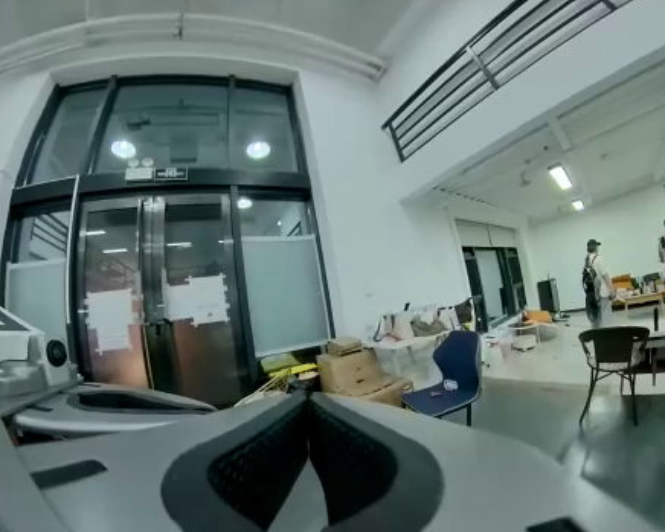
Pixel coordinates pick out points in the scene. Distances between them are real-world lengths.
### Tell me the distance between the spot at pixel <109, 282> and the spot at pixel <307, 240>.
2.14m

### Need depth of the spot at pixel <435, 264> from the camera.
3.23m

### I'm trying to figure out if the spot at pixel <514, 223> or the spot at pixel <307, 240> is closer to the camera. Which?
the spot at pixel <307, 240>

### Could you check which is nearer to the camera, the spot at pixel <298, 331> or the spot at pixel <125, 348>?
the spot at pixel <125, 348>

